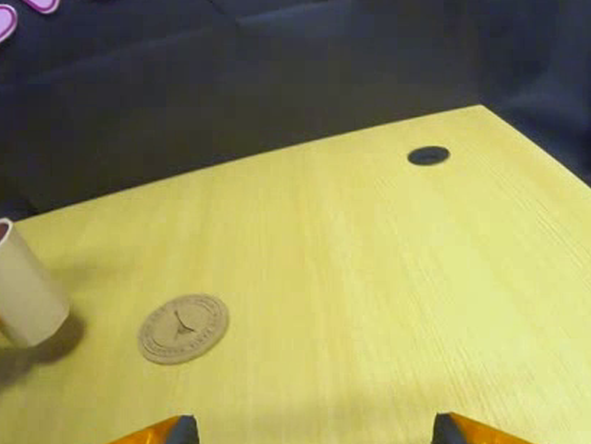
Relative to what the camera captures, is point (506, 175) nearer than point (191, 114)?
Yes

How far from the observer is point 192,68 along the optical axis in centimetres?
55.9

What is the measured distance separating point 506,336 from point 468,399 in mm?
62

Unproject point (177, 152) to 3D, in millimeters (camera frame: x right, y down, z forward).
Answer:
(-172, -114, 652)

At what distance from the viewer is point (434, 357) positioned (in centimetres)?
28.9

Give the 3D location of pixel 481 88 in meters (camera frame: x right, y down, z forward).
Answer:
(0.269, -0.219, 0.610)

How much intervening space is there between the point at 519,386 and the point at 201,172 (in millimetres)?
543

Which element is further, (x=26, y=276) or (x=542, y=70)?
(x=542, y=70)

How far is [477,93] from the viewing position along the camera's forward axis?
615 mm

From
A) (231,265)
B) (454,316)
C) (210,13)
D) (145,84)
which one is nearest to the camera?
(454,316)

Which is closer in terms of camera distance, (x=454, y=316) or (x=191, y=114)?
(x=454, y=316)

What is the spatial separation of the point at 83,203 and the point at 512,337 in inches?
25.86

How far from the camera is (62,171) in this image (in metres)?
0.651

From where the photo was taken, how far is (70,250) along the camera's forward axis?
566 mm

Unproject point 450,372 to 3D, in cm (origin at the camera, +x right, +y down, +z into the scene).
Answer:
(10.0, 11.0, 27.5)

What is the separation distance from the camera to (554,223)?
1.214 ft

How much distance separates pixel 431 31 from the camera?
54.3cm

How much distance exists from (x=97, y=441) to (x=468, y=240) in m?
0.355

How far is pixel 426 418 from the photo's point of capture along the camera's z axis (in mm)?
250

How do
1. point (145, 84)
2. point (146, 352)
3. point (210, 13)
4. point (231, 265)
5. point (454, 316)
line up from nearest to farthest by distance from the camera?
point (454, 316), point (146, 352), point (231, 265), point (210, 13), point (145, 84)

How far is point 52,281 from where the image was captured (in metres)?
0.351

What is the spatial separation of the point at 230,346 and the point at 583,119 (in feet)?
2.000

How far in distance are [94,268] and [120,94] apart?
262mm
